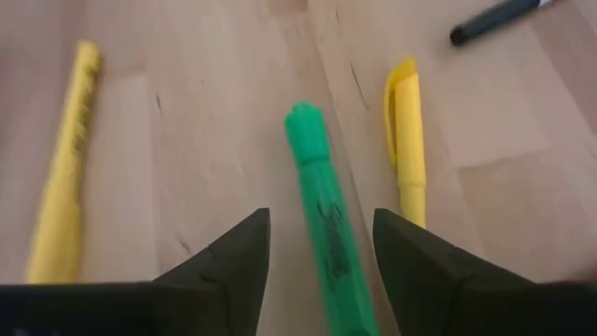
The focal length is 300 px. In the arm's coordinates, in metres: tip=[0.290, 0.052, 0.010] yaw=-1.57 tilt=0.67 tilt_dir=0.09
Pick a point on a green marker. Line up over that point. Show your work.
Green marker: at (317, 195)
Spot straight below the gripper: (324, 224)
Error right in the picture ≈ -0.002 m
Error up in the picture ≈ 0.012 m
Picture right, in the arm's axes = (cos(yaw), sin(yaw)) = (cos(-1.57), sin(-1.57)) = (0.001, -1.000)
Picture up, in the arm's axes = (-sin(yaw), cos(yaw)) = (1.000, 0.001)
Move = error right × picture right + error up × picture up = -0.002 × (0.001, -1.000) + 0.012 × (1.000, 0.001) = (0.012, 0.002) m
New position = tip + move = (0.290, 0.052) + (0.012, 0.002) = (0.302, 0.054) m
Length of the move = √(0.012² + 0.002²) = 0.012 m
Lined up already (within 0.02 m)? 0.012 < 0.02, so yes
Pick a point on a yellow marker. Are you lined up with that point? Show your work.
Yellow marker: at (409, 140)
Spot straight below the gripper: (324, 224)
Error right in the picture ≈ 0.039 m
Error up in the picture ≈ 0.038 m
Picture right, in the arm's axes = (cos(yaw), sin(yaw)) = (cos(-1.57), sin(-1.57)) = (0.001, -1.000)
Picture up, in the arm's axes = (-sin(yaw), cos(yaw)) = (1.000, 0.001)
Move = error right × picture right + error up × picture up = 0.039 × (0.001, -1.000) + 0.038 × (1.000, 0.001) = (0.038, -0.039) m
New position = tip + move = (0.290, 0.052) + (0.038, -0.039) = (0.328, 0.013) m
Length of the move = √(0.038² + (-0.039)²) = 0.054 m
Lined up (within 0.02 m)? 0.054 ≥ 0.02, so no
